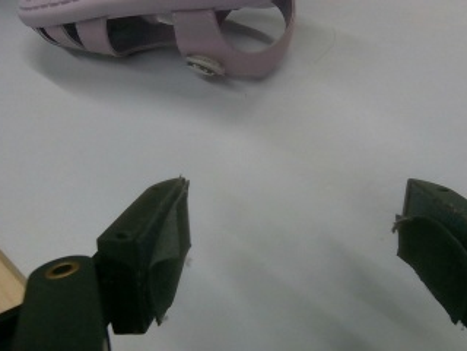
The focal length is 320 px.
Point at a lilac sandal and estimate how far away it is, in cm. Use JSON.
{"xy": [107, 27], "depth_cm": 16.3}
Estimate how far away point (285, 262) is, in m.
0.128
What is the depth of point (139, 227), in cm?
6.8
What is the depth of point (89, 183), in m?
0.150
